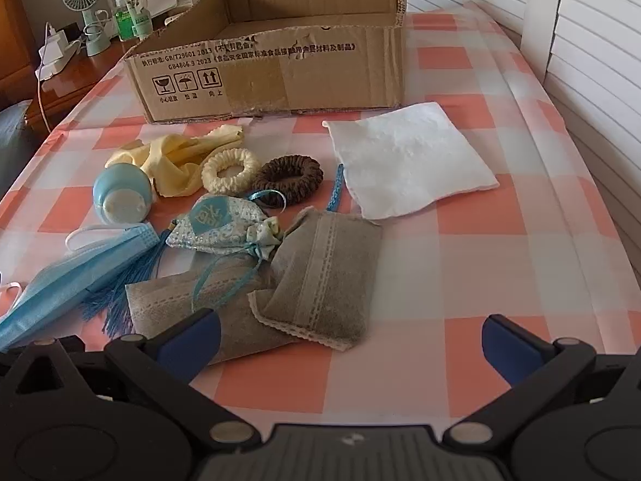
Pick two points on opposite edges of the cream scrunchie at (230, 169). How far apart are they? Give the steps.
Physical size ≈ 4.2 cm
Edges: (201, 171), (258, 171)
Apparent size = 258 - 201 = 57 px
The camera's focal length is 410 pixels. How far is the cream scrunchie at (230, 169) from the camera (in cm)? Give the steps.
Depth = focal length · physical size / apparent size = 410 · 4.2 / 57 = 30.2 cm
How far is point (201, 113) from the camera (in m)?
0.353
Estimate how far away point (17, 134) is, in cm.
59.5
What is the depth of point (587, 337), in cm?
18.3
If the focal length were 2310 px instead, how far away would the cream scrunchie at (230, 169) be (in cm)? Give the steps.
Depth = focal length · physical size / apparent size = 2310 · 4.2 / 57 = 170.2 cm
